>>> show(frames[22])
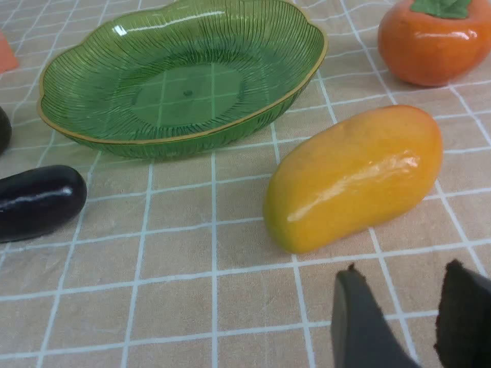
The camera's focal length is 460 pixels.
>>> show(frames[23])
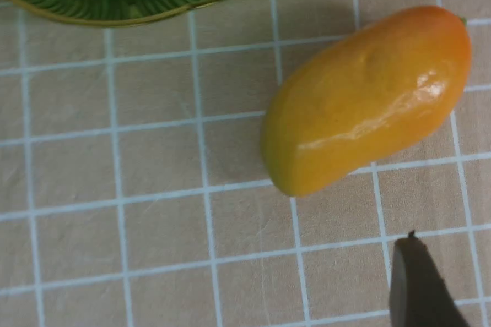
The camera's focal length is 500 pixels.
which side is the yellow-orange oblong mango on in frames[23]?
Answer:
Right
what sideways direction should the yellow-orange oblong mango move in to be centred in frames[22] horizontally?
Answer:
Left
